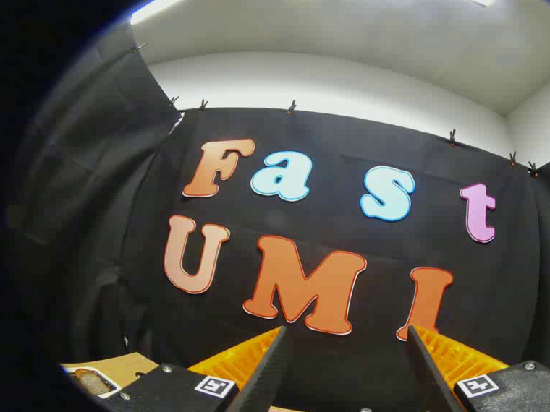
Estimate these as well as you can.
- What's the depth to pixel <305, 254>?
(A) 1.279 m (B) 0.765 m (C) 0.458 m (D) 0.274 m
- B
- What's the depth to pixel <420, 290>?
(A) 1.207 m (B) 0.614 m
- B
- What's the depth to pixel <490, 243>?
(A) 0.625 m (B) 0.310 m (C) 1.260 m
- A
